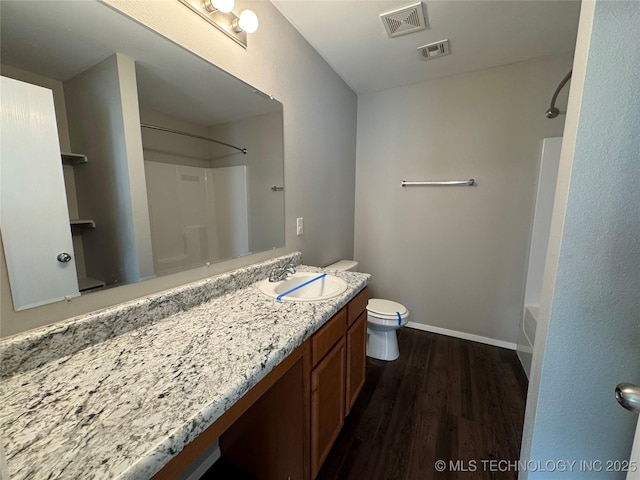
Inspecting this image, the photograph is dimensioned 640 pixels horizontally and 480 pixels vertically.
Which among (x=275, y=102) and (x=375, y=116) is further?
(x=375, y=116)

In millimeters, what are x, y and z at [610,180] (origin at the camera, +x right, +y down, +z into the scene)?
(794, -163, 692)

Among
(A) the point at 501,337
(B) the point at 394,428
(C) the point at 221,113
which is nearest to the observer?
(C) the point at 221,113

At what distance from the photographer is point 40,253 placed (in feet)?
2.26

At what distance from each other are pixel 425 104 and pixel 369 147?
600 mm

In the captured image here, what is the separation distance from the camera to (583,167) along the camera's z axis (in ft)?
2.35

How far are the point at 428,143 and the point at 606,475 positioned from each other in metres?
2.22

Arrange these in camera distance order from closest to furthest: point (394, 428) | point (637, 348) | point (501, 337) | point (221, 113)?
point (637, 348) < point (221, 113) < point (394, 428) < point (501, 337)

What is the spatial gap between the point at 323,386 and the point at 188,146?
118 cm

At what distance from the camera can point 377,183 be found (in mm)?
2566

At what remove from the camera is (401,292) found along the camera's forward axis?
2.59 m

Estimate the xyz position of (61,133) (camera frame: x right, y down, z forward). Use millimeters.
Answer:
(-712, -293, 697)

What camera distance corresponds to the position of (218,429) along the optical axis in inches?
23.7

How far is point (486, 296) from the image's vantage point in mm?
2248

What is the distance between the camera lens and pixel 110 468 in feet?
1.34

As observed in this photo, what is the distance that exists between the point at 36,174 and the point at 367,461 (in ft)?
5.65

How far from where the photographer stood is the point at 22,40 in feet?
2.11

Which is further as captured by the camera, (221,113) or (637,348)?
(221,113)

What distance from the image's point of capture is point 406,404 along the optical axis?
1616mm

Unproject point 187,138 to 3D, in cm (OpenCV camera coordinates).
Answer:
(-56, -43, 107)

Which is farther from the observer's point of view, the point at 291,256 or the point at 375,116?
the point at 375,116

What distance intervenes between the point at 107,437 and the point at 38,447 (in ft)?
0.35

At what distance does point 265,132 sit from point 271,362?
48.4 inches
